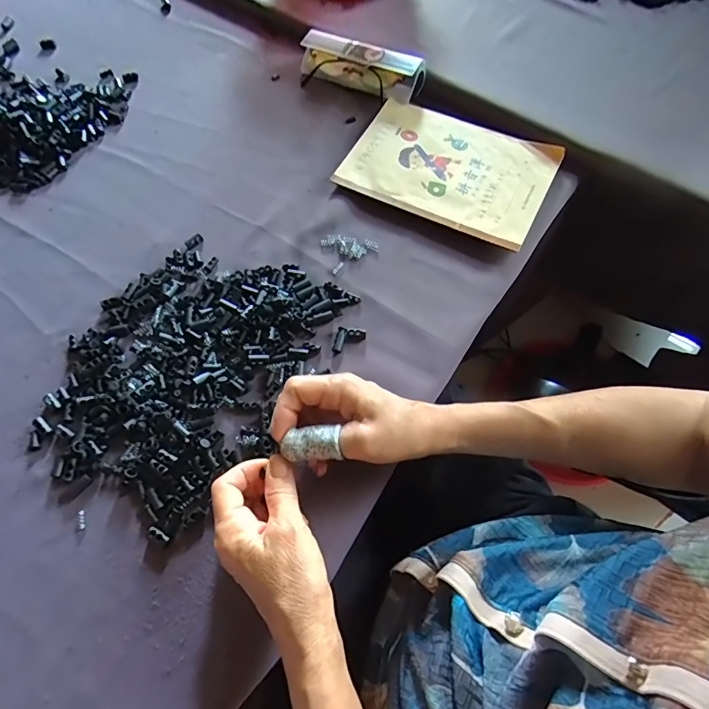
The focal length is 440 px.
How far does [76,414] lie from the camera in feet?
1.241

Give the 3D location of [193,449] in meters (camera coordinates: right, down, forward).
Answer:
(-0.130, 0.077, 0.359)

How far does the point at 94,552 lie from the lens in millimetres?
337

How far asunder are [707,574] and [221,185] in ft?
1.679

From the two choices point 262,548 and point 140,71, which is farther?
point 140,71

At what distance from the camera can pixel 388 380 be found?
0.394m

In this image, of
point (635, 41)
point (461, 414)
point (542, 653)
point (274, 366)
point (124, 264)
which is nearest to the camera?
point (542, 653)

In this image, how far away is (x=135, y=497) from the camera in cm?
35.3

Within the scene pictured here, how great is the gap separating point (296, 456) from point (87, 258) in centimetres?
31.7

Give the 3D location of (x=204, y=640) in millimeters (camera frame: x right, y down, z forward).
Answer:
(-106, 202, 313)

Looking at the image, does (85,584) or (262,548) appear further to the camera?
(85,584)

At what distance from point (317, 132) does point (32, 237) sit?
0.329 m

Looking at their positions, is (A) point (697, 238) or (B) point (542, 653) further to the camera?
(A) point (697, 238)

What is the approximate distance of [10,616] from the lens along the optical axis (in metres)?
0.322

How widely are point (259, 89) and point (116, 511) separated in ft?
1.661

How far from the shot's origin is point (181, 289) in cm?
43.1

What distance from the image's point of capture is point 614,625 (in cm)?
23.6

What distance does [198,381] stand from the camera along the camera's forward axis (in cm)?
37.9

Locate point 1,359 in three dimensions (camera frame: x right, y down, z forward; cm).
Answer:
(-32.2, 0.5, 40.6)

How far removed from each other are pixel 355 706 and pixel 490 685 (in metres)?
0.081

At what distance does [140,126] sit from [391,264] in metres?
0.359

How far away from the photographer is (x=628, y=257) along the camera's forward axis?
1.814 ft

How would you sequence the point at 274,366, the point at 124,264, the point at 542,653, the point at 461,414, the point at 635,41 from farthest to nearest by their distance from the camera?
the point at 635,41 → the point at 124,264 → the point at 274,366 → the point at 461,414 → the point at 542,653
